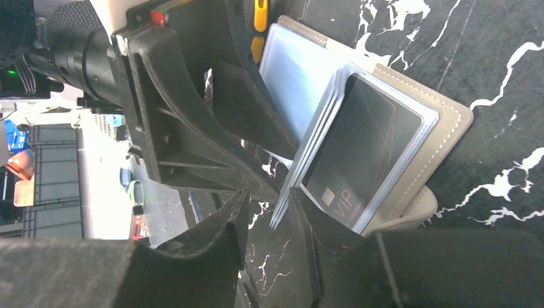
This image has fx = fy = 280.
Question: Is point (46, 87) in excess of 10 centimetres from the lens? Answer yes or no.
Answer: Yes

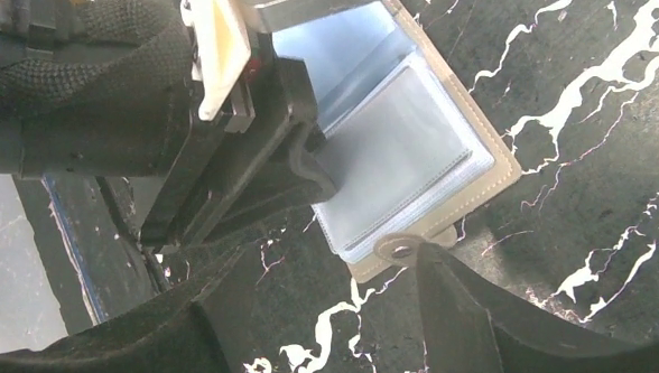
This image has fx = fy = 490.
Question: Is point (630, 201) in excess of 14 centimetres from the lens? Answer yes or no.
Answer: Yes

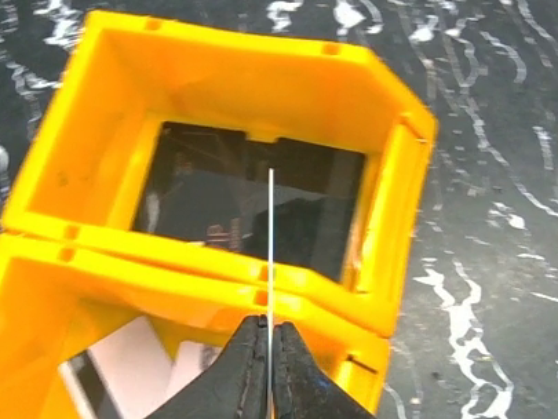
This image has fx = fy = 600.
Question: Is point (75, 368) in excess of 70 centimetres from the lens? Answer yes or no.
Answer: No

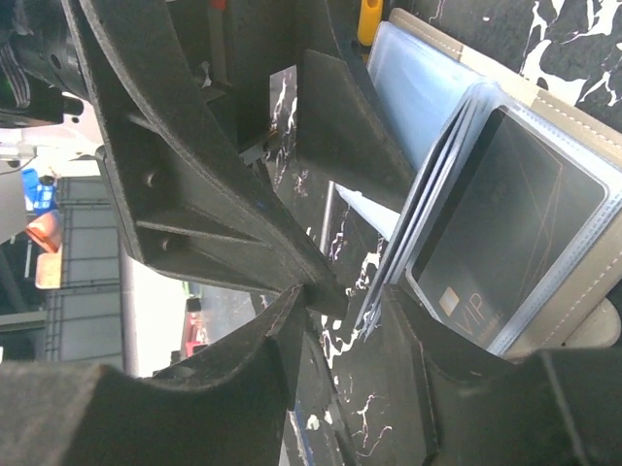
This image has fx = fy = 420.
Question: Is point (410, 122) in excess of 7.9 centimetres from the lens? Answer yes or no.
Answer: Yes

